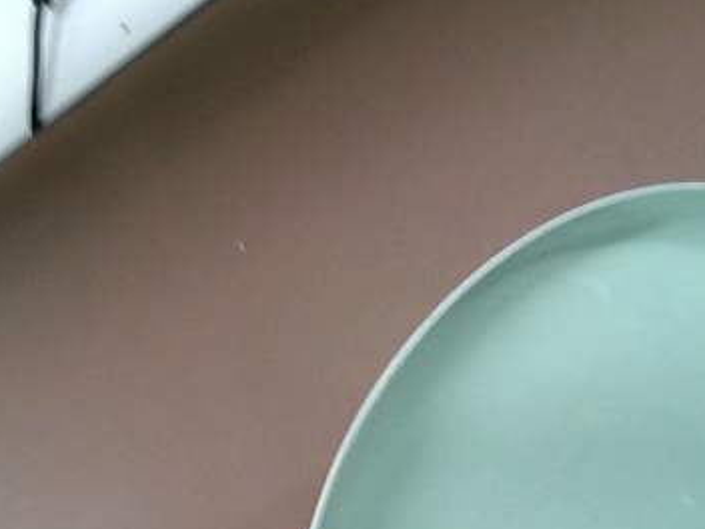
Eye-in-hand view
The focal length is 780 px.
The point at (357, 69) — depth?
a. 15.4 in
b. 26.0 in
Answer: a
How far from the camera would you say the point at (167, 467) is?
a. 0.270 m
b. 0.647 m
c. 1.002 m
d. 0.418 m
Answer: d
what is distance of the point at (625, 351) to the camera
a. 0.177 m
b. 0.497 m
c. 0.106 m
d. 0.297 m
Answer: a
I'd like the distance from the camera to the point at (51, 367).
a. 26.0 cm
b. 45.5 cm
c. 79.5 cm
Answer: b
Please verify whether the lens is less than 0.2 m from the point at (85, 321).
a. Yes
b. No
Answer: b
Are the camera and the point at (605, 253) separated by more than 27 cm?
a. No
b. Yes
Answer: a
